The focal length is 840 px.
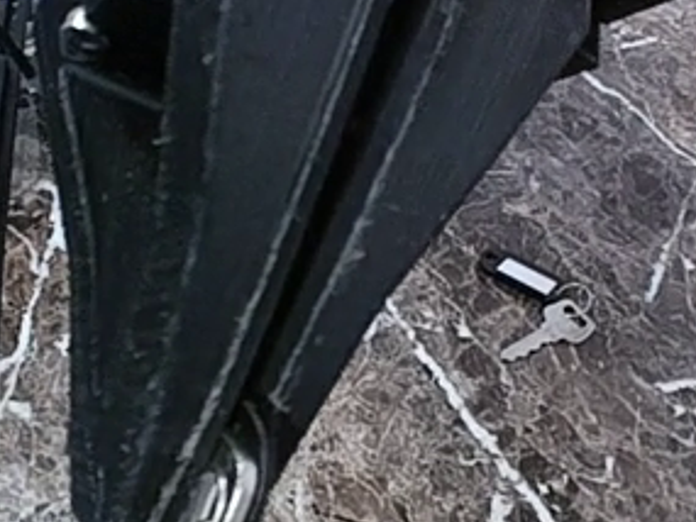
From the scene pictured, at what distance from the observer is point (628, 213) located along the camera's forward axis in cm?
45.9

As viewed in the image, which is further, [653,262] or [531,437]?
[653,262]

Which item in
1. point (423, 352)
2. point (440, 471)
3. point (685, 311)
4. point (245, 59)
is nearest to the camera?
point (245, 59)

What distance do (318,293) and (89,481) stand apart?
0.032m

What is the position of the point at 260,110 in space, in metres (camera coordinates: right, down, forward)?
(-0.008, -0.014, 0.075)

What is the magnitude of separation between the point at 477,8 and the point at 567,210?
38.8 cm

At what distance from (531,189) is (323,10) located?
1.341 ft

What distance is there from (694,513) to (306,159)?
1.024 feet

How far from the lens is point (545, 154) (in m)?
0.493

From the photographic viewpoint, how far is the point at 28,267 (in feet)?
1.337

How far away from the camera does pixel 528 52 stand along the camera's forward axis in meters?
0.090

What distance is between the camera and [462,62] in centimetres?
8.5

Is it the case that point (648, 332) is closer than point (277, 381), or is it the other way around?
point (277, 381)

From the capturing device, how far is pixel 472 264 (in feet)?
1.394

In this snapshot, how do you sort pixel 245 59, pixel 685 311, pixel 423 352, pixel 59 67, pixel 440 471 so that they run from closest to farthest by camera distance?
1. pixel 245 59
2. pixel 59 67
3. pixel 440 471
4. pixel 423 352
5. pixel 685 311

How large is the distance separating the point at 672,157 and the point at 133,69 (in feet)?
1.505

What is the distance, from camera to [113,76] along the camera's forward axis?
0.349ft

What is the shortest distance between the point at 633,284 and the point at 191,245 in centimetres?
38.0

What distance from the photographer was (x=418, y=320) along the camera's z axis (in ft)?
1.296

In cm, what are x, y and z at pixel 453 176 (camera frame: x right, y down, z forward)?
(1.1, -0.9, 8.8)

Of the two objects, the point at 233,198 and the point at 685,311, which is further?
the point at 685,311

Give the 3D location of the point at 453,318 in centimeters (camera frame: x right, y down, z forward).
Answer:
(5.0, 2.7, 39.8)

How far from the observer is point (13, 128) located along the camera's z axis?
492mm
